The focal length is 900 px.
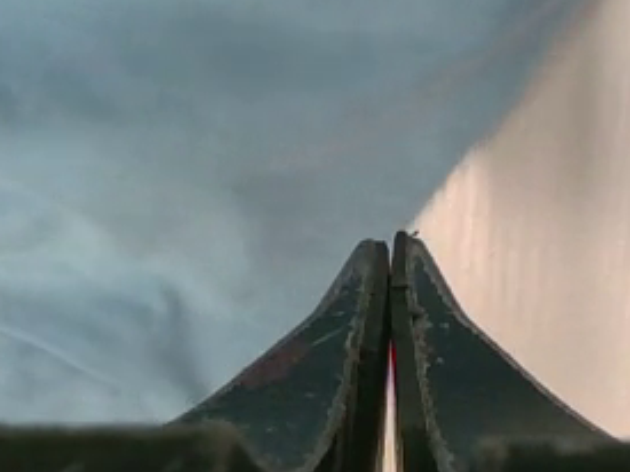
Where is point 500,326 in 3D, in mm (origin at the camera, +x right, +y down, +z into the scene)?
(41, 20, 197)

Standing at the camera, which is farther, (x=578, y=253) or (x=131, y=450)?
(x=578, y=253)

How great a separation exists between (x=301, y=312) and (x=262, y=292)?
0.010m

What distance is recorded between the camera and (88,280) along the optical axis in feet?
0.731

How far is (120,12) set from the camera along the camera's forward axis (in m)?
0.191

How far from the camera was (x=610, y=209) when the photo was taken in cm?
17.8

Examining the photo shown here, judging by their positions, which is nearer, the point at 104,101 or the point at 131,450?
the point at 131,450

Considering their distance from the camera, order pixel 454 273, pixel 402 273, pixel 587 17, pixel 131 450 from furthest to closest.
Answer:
pixel 454 273 → pixel 587 17 → pixel 402 273 → pixel 131 450

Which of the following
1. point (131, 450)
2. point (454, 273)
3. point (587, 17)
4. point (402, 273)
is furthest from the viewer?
point (454, 273)

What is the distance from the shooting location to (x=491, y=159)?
0.602 feet

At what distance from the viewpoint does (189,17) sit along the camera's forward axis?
0.186m

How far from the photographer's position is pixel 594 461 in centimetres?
3.4

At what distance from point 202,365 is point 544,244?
0.087 metres

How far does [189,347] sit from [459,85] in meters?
0.092

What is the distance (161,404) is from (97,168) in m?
0.060

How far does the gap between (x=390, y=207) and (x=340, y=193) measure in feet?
0.038

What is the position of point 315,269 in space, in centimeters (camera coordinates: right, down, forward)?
(0.0, 0.7, 20.7)

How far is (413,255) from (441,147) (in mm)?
58

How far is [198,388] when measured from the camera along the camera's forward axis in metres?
0.224

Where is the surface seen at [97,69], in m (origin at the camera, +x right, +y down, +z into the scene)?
(-0.047, -0.037, 0.200)

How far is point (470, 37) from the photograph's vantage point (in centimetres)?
17.0

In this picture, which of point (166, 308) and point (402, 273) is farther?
point (166, 308)

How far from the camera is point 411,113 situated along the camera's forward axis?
7.17 inches
